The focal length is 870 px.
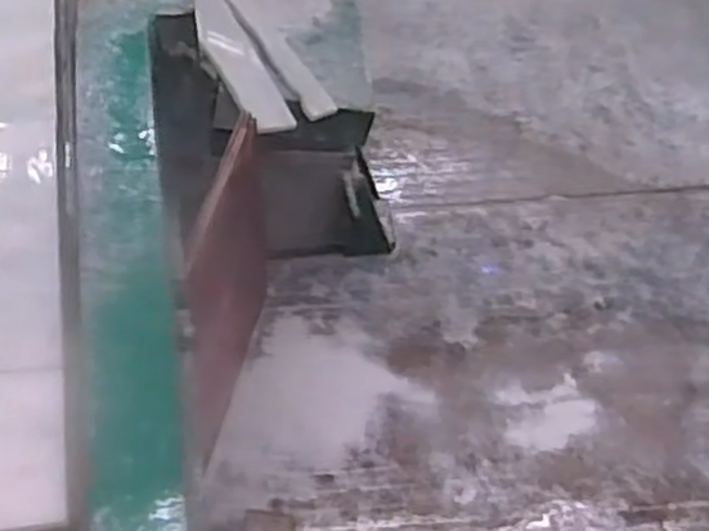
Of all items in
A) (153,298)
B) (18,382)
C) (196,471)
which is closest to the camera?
(18,382)

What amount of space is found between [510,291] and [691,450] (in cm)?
37.1

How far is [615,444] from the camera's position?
130.4 cm

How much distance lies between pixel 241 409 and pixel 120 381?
81.2 centimetres

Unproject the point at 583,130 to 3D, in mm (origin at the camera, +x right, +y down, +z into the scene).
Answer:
(424, -247, 1696)

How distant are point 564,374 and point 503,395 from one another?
10.8 cm

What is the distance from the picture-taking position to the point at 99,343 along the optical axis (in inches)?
21.18

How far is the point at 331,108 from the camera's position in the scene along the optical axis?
120.1cm

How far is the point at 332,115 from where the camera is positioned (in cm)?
120.1

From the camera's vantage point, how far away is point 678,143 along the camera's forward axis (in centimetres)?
169.2

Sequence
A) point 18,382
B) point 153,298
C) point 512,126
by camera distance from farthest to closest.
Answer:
point 512,126, point 153,298, point 18,382

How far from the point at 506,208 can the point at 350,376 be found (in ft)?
1.47

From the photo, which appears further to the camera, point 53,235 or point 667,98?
point 667,98

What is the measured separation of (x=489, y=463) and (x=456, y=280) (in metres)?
0.33

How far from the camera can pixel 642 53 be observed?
71.92 inches

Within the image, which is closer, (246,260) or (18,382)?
(18,382)

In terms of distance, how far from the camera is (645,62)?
180.8 centimetres

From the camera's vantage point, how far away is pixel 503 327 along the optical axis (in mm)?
1434

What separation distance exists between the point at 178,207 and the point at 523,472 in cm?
71.7

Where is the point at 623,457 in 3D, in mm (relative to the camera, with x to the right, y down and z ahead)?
(395, 287, 1297)

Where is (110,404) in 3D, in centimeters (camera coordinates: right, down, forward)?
(-15.0, 8.5, 51.5)

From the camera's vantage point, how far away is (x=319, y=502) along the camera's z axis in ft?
4.03

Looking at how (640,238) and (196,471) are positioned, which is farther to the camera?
(640,238)
